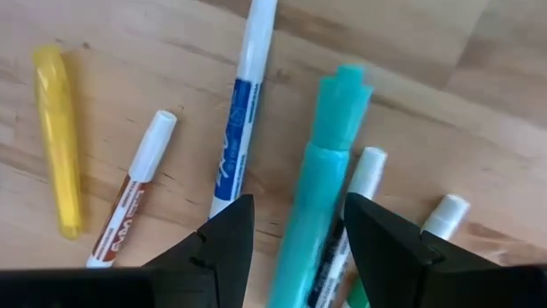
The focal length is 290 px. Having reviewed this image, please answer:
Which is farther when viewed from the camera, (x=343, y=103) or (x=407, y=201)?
(x=407, y=201)

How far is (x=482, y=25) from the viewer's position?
9.8 centimetres

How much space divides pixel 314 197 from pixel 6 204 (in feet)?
0.51

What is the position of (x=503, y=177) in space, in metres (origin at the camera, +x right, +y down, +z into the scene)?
(0.091, 0.009, 0.114)

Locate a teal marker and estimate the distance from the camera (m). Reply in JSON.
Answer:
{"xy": [316, 209], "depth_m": 0.110}

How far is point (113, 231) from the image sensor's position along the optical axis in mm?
131

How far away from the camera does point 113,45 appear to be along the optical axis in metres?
0.12

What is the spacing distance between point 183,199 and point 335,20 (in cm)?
9.8

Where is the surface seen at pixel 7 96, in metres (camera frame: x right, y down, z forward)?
(-0.117, -0.025, 0.127)

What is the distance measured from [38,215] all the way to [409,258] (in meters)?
0.17

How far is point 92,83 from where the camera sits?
0.12 m

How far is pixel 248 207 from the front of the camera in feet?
0.30

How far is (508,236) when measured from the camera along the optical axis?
0.396 feet

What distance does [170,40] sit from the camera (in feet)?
0.37

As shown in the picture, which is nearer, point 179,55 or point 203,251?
point 203,251

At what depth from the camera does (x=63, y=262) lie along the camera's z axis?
0.502ft

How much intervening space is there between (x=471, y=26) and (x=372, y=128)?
0.05 meters
